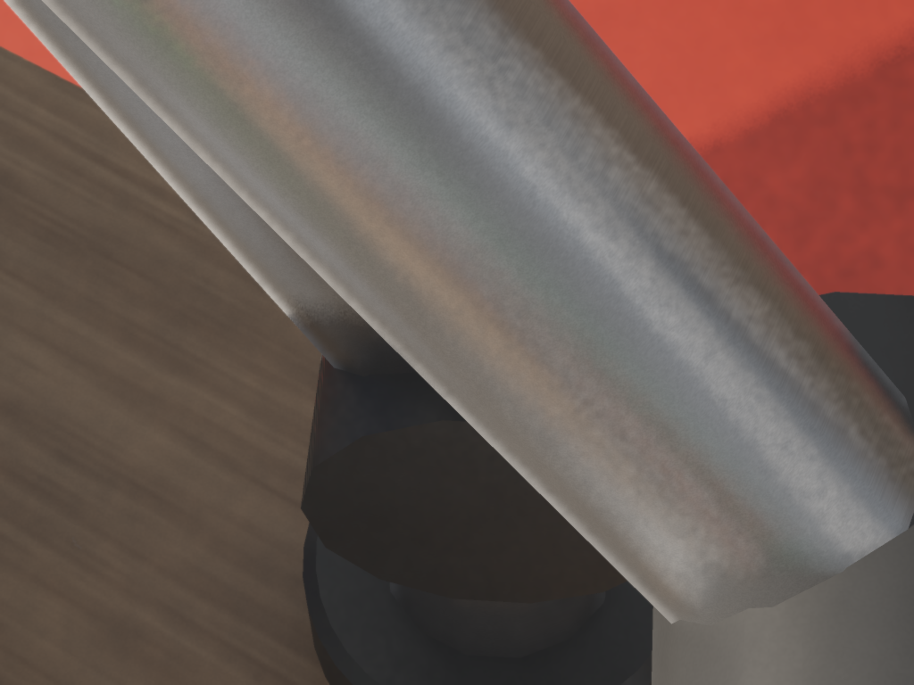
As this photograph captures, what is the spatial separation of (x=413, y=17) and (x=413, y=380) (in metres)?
0.121

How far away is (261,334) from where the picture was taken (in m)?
0.631

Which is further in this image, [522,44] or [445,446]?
[445,446]

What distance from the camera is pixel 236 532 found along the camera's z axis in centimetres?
59.1

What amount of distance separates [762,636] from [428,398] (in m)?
0.088

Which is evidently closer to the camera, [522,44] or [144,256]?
[522,44]

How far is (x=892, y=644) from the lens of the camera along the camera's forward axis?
35.1 centimetres

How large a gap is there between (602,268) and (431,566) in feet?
0.488

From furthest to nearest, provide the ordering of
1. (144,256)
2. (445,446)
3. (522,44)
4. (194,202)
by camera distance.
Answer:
(144,256) → (445,446) → (194,202) → (522,44)

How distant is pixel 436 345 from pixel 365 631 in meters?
0.215

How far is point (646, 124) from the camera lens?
0.335 m

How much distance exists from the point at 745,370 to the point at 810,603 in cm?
4.9

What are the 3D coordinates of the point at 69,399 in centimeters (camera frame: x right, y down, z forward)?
(-12.4, 1.8, 61.8)

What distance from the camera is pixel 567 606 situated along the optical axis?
0.514 meters

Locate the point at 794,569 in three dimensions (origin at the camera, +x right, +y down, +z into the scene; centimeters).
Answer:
(6.3, 4.2, 35.8)

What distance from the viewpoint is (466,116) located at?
310mm

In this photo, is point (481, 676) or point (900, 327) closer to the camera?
point (900, 327)

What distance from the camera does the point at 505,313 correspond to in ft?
1.070

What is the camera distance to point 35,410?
616mm

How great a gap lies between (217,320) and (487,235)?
327 mm

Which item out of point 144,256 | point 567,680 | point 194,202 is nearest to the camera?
point 194,202

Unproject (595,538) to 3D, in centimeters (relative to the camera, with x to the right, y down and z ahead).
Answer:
(2.7, 3.7, 36.9)

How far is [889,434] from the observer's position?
36.4 cm
